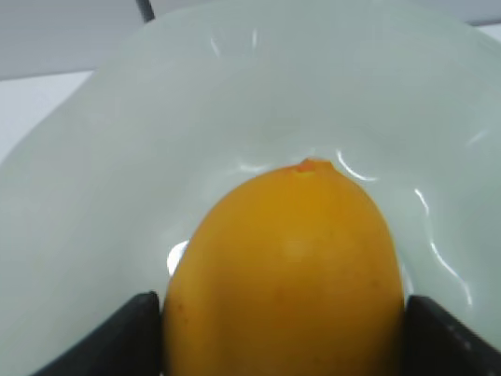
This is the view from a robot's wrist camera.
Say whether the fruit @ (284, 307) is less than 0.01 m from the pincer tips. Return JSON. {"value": false}
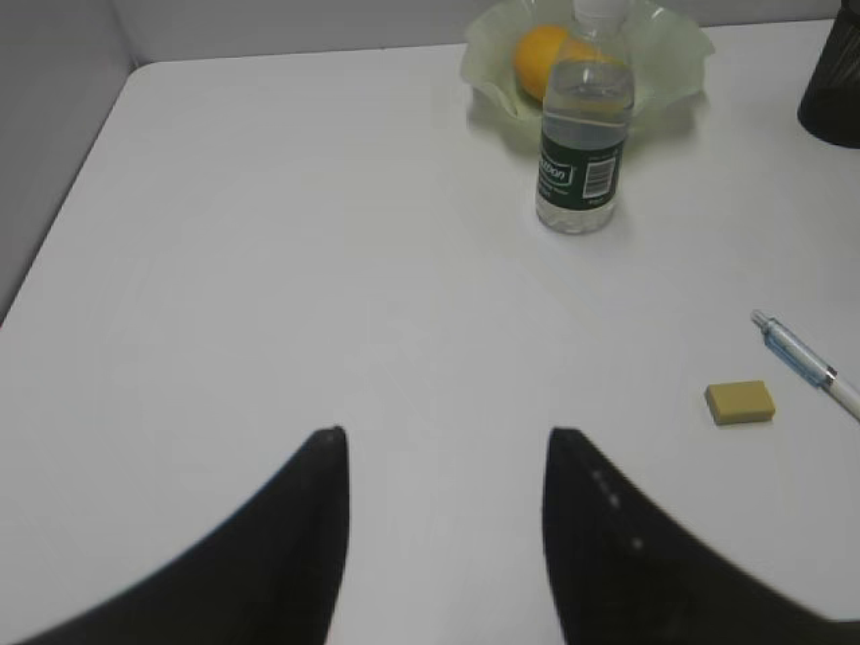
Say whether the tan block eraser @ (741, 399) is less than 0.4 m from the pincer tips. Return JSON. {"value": true}
